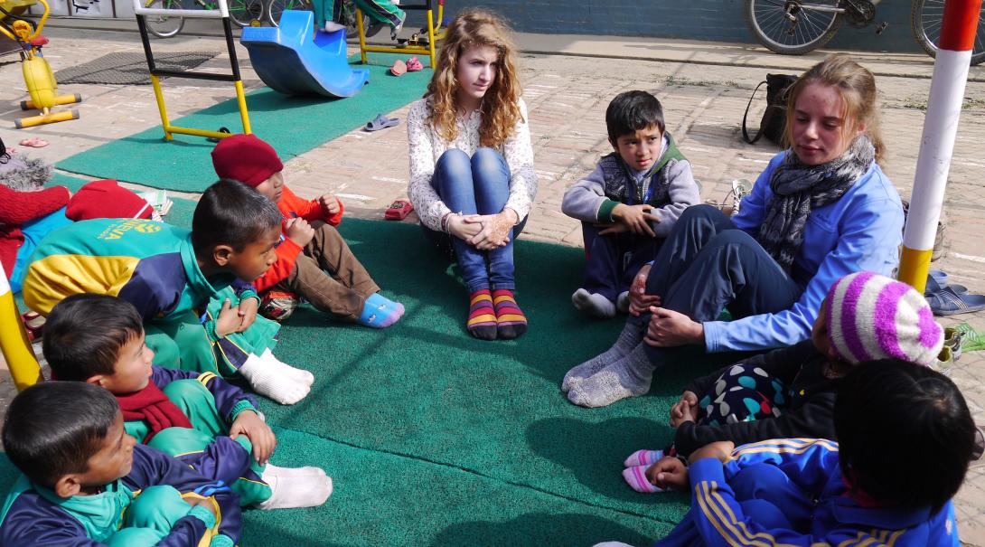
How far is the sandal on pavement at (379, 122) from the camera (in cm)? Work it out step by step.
Opposite edges: (363, 127), (399, 118)
True span ≈ 26.7 cm
Span in pixels = √((399 - 363)² + (127 - 118)²) = 37 px
Focal length ≈ 780 px
Depth = focal length × true span / span in pixels = 780 × 26.7 / 37 = 562.9 cm
